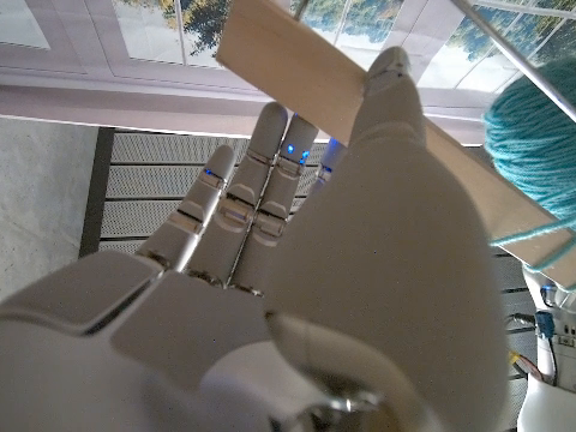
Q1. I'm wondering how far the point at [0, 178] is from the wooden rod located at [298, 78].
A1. Approximately 108.8cm.

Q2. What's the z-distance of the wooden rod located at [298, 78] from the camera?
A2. Approximately 12.5cm.

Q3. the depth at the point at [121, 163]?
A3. Approximately 137.6cm.

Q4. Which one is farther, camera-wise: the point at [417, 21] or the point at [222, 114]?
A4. The point at [222, 114].

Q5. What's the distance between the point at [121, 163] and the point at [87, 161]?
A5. Approximately 14.8cm.

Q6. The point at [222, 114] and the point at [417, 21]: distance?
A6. Approximately 49.7cm.

